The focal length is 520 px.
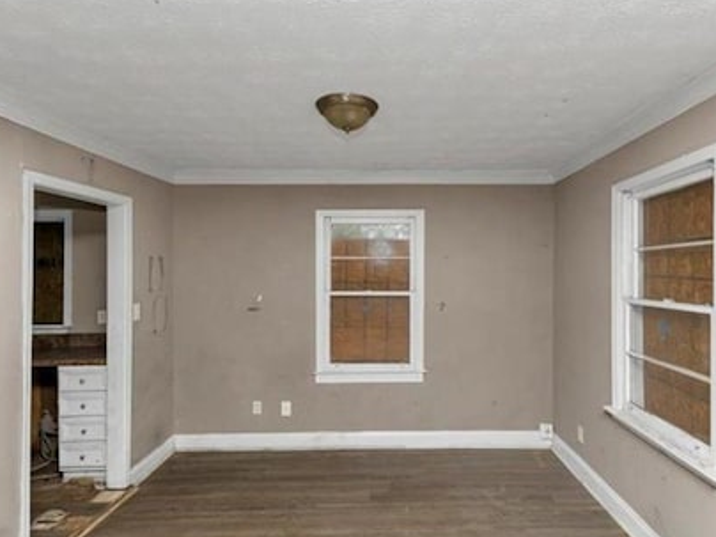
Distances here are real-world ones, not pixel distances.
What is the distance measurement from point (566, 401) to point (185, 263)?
11.0ft

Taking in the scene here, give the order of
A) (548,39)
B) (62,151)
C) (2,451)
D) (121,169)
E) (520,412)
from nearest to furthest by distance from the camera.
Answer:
(548,39)
(2,451)
(62,151)
(121,169)
(520,412)

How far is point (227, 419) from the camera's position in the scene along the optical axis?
4535 mm

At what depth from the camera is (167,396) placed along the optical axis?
4.45m

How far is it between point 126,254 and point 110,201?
398 millimetres

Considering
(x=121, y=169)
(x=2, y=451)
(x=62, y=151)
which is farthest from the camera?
(x=121, y=169)

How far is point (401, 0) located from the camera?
1.58 m

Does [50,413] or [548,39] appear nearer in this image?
[548,39]

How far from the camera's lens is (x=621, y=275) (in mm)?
3121

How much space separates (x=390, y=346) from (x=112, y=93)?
2907mm

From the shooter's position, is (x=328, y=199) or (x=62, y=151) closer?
(x=62, y=151)

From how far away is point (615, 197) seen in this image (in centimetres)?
315

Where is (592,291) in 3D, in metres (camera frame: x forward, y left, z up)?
(3.53, -1.64, -0.16)

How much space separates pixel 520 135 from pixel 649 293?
1221 mm

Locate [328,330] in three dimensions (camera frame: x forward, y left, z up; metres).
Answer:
(4.54, 0.24, -0.54)

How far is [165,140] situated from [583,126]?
8.55ft

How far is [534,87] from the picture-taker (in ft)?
7.66

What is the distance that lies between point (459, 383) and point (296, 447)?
4.89ft

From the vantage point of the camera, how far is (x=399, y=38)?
6.01 ft

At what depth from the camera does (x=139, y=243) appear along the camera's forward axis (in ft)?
13.0

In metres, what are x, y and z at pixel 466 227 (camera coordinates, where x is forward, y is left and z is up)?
(4.44, -0.95, 0.35)

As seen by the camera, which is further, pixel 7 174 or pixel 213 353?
pixel 213 353

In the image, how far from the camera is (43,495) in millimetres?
3692
